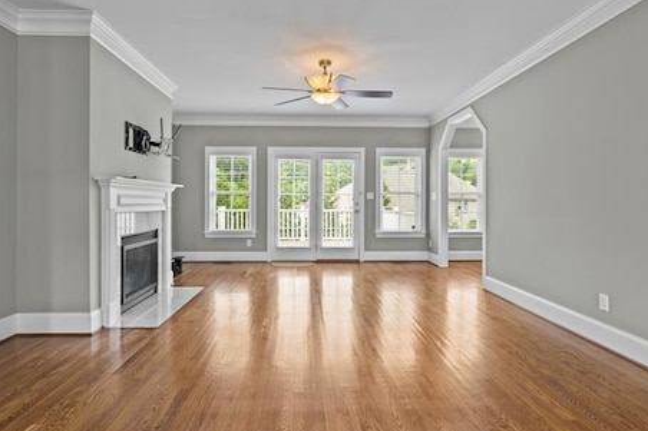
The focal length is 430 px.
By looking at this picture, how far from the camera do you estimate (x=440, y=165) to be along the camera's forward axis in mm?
7873

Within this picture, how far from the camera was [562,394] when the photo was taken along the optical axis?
262 cm

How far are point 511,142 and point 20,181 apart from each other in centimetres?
506

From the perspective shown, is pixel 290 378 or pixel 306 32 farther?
pixel 306 32

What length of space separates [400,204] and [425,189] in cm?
55

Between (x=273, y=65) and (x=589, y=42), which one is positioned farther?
(x=273, y=65)

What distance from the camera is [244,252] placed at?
834 centimetres

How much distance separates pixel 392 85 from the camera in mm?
5941

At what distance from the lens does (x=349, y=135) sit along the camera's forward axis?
8375mm

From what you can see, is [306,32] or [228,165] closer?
[306,32]

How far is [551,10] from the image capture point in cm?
362

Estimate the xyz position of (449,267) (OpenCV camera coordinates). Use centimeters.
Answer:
(227, 93, 789)

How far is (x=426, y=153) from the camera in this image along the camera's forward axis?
27.8ft

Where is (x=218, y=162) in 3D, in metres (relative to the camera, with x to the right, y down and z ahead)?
(-2.04, -1.03, 8.34)

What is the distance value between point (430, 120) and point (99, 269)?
6.43 meters

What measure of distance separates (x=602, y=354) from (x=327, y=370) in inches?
83.4

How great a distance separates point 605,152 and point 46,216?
4689 mm

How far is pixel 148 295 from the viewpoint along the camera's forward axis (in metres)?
5.10

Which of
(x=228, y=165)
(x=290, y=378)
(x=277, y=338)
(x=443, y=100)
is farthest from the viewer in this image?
(x=228, y=165)

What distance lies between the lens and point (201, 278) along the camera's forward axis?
654 centimetres

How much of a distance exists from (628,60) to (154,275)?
5174 mm

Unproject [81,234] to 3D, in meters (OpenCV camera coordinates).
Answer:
(-2.12, 0.16, 3.75)

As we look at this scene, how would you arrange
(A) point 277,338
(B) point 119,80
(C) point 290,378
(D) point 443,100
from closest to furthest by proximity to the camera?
1. (C) point 290,378
2. (A) point 277,338
3. (B) point 119,80
4. (D) point 443,100
